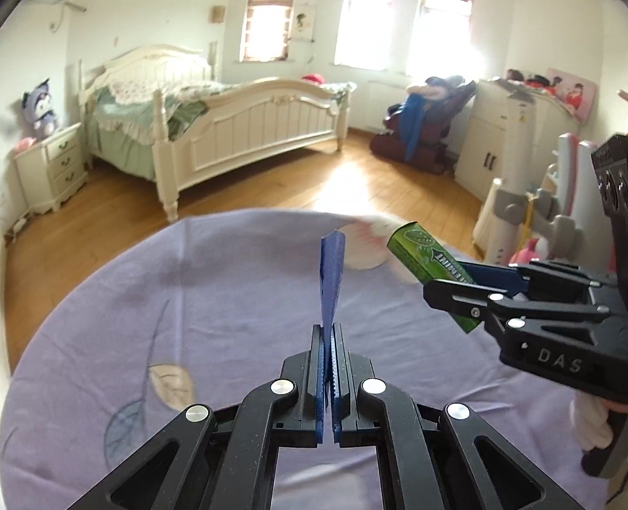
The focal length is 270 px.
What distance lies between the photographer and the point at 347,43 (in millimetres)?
2661

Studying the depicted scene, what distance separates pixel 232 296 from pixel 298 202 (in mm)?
1354

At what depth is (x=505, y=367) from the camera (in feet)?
0.565

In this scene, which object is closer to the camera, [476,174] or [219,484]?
[219,484]

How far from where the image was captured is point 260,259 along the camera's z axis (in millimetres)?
248

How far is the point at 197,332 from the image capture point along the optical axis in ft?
0.605

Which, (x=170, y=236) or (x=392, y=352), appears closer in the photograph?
(x=392, y=352)

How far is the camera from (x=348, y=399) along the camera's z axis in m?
0.073

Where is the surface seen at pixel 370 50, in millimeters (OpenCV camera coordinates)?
(668, -2548, 2555)

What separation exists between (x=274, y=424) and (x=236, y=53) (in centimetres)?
404.5

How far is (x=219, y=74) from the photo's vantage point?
287.2 cm

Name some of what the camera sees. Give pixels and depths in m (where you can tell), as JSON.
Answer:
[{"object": "nightstand", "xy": [55, 168]}, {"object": "white bed", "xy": [242, 124], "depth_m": 1.424}, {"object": "purple table cloth", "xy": [190, 294], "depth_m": 0.210}, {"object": "white cabinet", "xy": [483, 129], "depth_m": 1.754}, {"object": "can", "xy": [429, 259], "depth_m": 0.155}]

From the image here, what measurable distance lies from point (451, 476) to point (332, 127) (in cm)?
253.2

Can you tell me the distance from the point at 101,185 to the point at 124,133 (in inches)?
28.61

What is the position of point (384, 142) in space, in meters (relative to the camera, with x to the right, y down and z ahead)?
(0.670, -1.093, 2.379)

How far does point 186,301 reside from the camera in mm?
204

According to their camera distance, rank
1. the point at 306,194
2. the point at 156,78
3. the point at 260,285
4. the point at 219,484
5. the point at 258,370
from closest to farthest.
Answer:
the point at 219,484
the point at 258,370
the point at 260,285
the point at 306,194
the point at 156,78

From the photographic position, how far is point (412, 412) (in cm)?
6.2
